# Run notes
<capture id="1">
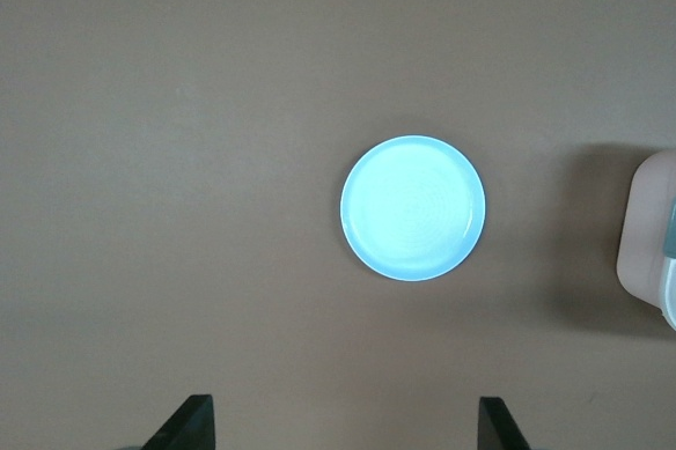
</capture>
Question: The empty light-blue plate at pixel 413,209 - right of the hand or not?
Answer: yes

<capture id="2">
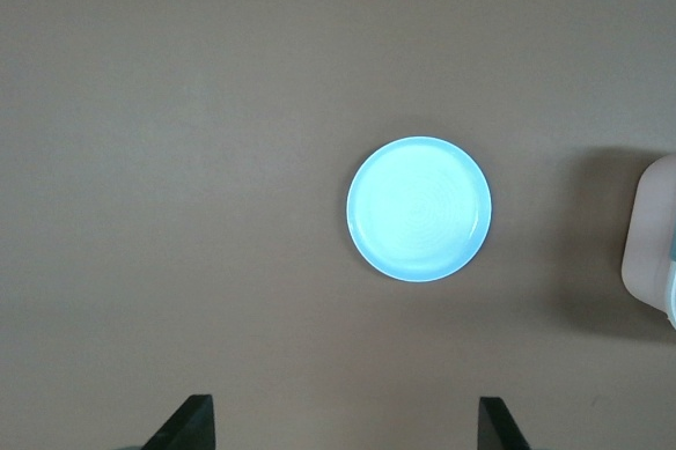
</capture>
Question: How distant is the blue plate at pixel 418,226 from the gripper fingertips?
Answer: approx 44.5cm

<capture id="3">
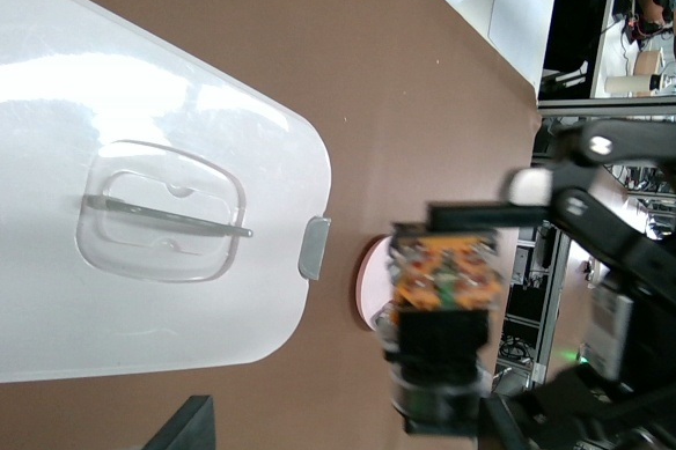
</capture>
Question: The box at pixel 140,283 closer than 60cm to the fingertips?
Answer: yes

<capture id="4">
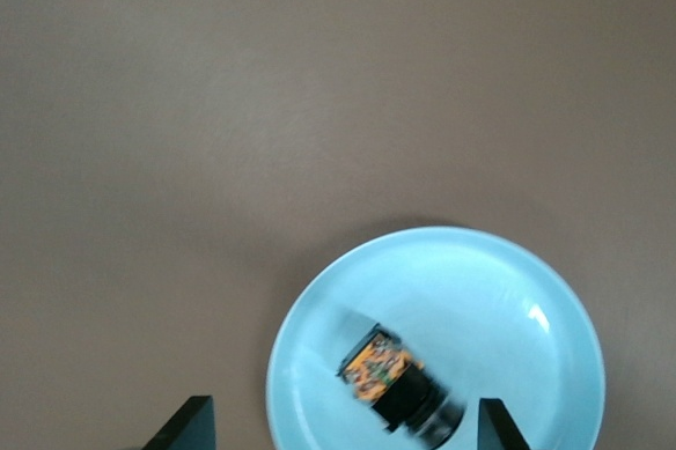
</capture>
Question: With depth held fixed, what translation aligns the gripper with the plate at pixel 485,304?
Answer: Needs 7.4cm to the right and 2.4cm up to point at the plate at pixel 485,304.

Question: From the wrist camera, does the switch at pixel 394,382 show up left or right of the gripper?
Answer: From what I can see, right.

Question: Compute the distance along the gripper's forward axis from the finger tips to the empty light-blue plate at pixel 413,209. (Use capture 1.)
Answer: The empty light-blue plate at pixel 413,209 is 43.4cm ahead.

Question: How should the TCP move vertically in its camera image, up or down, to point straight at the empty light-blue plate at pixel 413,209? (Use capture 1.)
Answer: Should be up.

